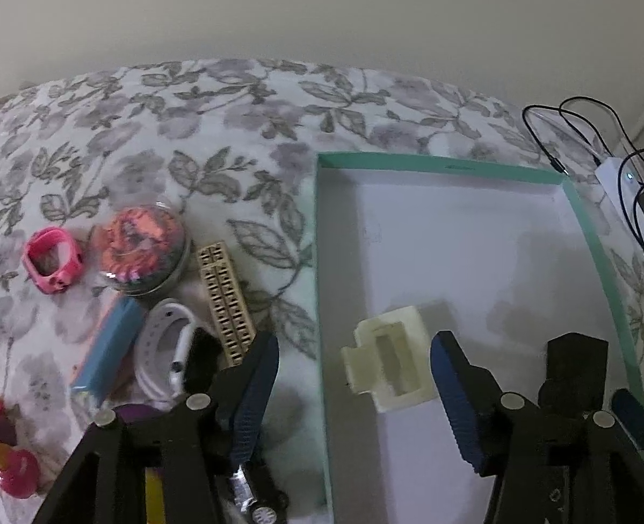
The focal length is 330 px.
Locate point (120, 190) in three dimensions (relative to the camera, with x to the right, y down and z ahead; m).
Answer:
(-0.170, -0.058, 0.236)

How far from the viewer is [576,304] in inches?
7.96

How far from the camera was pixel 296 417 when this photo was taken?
168 millimetres

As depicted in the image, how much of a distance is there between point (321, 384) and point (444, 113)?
292 mm

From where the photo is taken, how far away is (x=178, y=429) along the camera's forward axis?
0.212ft

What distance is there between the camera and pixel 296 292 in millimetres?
204

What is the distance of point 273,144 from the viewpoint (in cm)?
26.2

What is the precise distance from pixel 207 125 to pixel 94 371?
228 mm

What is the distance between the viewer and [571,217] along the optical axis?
0.23m

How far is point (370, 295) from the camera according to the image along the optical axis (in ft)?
0.66

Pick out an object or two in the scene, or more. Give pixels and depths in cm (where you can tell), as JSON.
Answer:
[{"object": "light blue rectangular block", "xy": [109, 352], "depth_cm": 14.7}, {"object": "small black toy car", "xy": [260, 492], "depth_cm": 12.4}, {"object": "white wristband", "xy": [166, 352], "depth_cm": 18.1}, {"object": "pink watch-shaped band", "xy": [53, 261]}, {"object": "tan perforated strip", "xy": [226, 306], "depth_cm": 18.3}, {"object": "grey floral quilt", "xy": [193, 142], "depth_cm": 26.3}]

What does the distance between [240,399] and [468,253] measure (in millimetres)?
194

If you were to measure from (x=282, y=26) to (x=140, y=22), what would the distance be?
0.680 feet

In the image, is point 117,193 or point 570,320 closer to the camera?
point 570,320

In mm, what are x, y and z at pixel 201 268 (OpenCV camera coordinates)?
(-74, 4, 193)

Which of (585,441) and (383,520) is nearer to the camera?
(585,441)

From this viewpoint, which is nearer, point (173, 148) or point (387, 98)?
point (173, 148)

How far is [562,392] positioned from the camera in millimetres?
150
